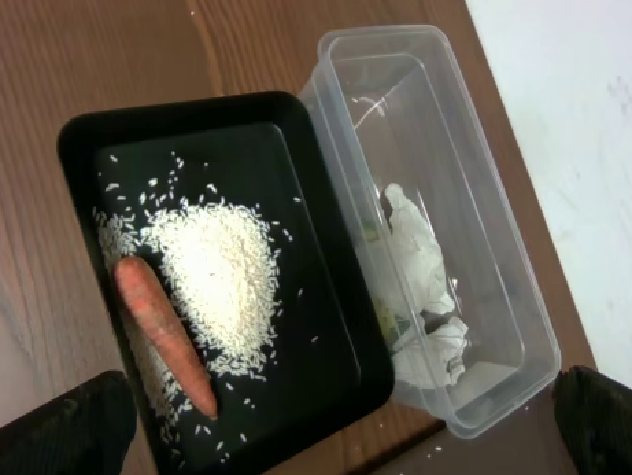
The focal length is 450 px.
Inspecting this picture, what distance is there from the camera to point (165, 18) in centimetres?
38.4

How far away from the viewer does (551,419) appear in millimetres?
476

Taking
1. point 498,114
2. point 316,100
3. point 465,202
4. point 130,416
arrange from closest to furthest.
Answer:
point 130,416
point 316,100
point 465,202
point 498,114

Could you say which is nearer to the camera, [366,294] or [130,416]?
[130,416]

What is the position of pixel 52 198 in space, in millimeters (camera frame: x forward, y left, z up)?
(326, 187, 28)

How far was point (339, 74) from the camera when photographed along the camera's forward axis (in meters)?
0.388

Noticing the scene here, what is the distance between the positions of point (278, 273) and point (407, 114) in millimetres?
212

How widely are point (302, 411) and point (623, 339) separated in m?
0.386

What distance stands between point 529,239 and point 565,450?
23.9 cm

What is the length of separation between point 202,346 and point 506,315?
269 millimetres

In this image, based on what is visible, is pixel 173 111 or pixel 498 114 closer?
pixel 173 111

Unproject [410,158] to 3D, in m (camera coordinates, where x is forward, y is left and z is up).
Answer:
(0.457, -0.098, 0.082)

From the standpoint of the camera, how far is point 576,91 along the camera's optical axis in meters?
0.463

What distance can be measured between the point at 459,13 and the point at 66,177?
47.7 cm

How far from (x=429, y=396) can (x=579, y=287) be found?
31.3 centimetres

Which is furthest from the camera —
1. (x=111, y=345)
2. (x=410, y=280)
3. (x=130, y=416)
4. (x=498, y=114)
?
(x=498, y=114)

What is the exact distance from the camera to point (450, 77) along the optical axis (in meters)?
0.391

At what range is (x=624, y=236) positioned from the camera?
45.9 cm

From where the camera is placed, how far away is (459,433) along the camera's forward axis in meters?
0.316

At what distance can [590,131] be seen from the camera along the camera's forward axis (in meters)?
0.461

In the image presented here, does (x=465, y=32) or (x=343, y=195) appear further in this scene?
(x=465, y=32)

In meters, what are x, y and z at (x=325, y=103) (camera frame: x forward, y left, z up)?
(0.342, -0.008, 0.103)

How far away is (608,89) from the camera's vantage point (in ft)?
1.430
